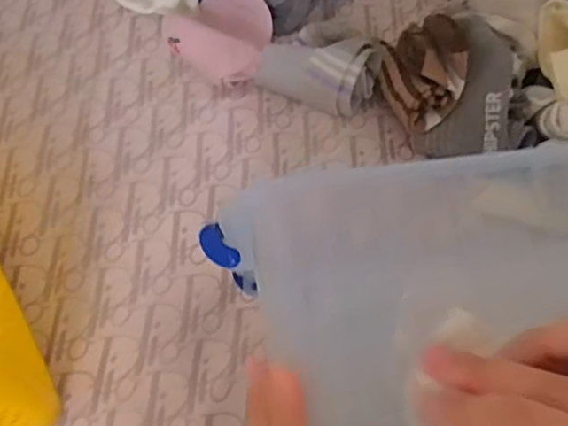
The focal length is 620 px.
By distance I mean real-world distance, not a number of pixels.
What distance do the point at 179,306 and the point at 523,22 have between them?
345 mm

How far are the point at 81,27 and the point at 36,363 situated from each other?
307 millimetres

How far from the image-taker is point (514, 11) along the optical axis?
1.568 feet

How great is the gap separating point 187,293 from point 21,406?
129 millimetres

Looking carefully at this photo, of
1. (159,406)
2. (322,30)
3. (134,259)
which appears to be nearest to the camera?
(159,406)

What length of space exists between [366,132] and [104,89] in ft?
0.749

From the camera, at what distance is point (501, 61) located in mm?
453

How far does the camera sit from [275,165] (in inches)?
20.00

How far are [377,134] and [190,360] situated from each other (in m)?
0.232

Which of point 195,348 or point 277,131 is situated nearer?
point 195,348

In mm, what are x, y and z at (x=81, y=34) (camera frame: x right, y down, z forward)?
(-183, -162, 565)

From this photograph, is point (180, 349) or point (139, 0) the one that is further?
point (139, 0)

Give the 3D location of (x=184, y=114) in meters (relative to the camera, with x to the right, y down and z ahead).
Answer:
(-0.084, -0.084, 0.528)

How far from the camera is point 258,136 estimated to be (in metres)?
0.517

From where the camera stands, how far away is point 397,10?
562mm

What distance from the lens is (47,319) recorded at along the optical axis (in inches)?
18.00

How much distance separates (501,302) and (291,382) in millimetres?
219

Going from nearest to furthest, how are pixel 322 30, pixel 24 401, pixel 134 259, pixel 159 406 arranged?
pixel 24 401
pixel 159 406
pixel 134 259
pixel 322 30

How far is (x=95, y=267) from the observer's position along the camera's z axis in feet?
1.557

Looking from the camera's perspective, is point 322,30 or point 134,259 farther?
point 322,30

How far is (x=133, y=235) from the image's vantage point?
0.485 meters

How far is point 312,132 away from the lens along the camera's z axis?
516 millimetres

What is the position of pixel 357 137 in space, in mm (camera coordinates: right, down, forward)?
(61, -63, 510)
